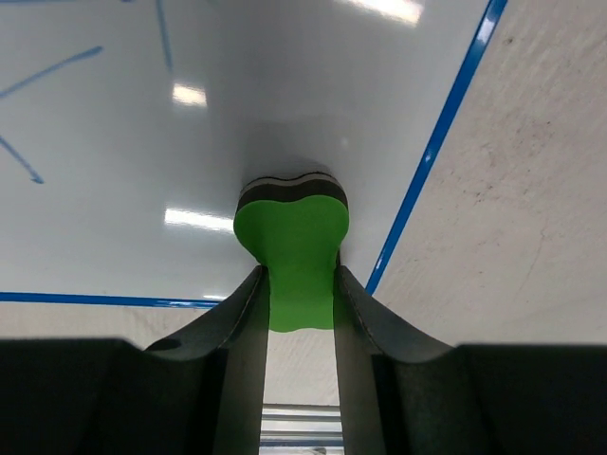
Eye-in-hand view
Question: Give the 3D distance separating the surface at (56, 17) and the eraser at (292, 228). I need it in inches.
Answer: 3.6

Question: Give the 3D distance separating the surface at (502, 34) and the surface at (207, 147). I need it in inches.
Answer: 4.1

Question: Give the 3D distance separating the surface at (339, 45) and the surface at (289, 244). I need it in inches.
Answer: 2.6

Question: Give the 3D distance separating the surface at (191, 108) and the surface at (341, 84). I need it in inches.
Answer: 2.0

